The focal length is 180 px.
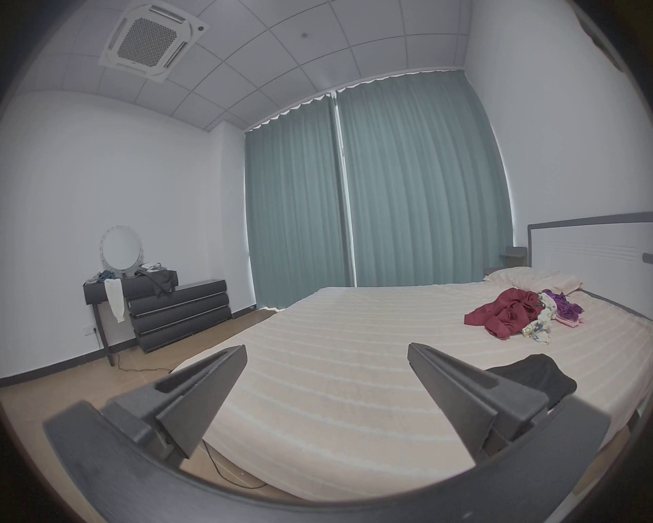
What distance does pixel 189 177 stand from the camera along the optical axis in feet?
6.418

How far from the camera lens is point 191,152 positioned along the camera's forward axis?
6.333ft

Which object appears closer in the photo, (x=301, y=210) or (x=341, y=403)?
(x=341, y=403)

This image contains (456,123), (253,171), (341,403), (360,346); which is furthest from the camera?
(253,171)

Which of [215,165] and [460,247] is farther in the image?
[215,165]

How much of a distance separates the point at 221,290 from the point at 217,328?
48.4 centimetres

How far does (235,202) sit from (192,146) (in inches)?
45.36

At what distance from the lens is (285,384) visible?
45.3 centimetres

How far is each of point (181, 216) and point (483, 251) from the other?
11.777ft

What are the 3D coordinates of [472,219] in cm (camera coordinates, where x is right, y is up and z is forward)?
(147.4, 42.8, 143.7)

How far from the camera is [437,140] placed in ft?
4.744

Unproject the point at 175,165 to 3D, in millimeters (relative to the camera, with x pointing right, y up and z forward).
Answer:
(-2038, 1303, 1742)

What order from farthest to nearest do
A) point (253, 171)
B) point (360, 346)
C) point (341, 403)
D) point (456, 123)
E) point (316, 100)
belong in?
1. point (253, 171)
2. point (316, 100)
3. point (456, 123)
4. point (360, 346)
5. point (341, 403)

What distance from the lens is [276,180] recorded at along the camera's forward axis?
2236mm

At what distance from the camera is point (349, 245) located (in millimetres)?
1959

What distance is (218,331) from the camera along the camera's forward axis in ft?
5.894

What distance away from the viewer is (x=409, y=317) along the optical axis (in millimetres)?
836

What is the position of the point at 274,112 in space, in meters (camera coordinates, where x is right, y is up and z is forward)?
(-0.779, 2.247, 2.118)

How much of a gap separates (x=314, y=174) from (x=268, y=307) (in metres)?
1.947

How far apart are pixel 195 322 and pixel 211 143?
2592 mm

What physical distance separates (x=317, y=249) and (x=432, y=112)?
6.930 feet

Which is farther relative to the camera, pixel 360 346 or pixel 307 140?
pixel 307 140

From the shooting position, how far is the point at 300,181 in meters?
2.099
